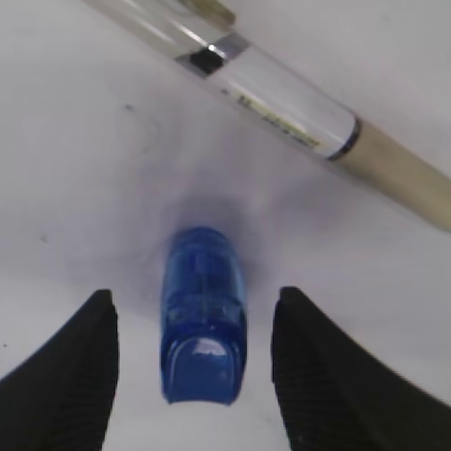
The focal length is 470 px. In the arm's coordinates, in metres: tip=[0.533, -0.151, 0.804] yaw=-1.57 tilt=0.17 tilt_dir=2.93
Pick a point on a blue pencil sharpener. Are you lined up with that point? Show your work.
Blue pencil sharpener: pixel (202, 314)
Spot straight below the gripper: (192, 302)
Gap right in the image ≈ 0.003 m
Gap up in the image ≈ 0.014 m (as if seen from straight overhead; perspective puts the point's pixel below the landing spot)
Image right, in the arm's axes = (cos(yaw), sin(yaw)) = (cos(-1.57), sin(-1.57)) = (0.001, -1.000)
Image up, in the arm's axes = (-sin(yaw), cos(yaw)) = (1.000, 0.001)
Move = gap right × image right + gap up × image up = 0.003 × (0.001, -1.000) + 0.014 × (1.000, 0.001) = (0.014, -0.003) m
Target = tip + move = (0.533, -0.151) + (0.014, -0.003) = (0.547, -0.154) m
Length of the move = √(0.014² + (-0.003)²) = 0.014 m
Lined up (within 0.02 m)? 0.014 < 0.02, so yes
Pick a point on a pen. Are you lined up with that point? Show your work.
Pen: pixel (311, 128)
Spot straight below the gripper: (192, 302)
Gap right in the image ≈ 0.026 m
Gap up in the image ≈ 0.045 m
Image right, in the arm's axes = (cos(yaw), sin(yaw)) = (cos(-1.57), sin(-1.57)) = (0.001, -1.000)
Image up, in the arm's axes = (-sin(yaw), cos(yaw)) = (1.000, 0.001)
Move = gap right × image right + gap up × image up = 0.026 × (0.001, -1.000) + 0.045 × (1.000, 0.001) = (0.045, -0.026) m
Target = tip + move = (0.533, -0.151) + (0.045, -0.026) = (0.578, -0.177) m
Length of the move = √(0.045² + (-0.026)²) = 0.052 m
Lined up (within 0.02 m)? 0.052 ≥ 0.02, so no
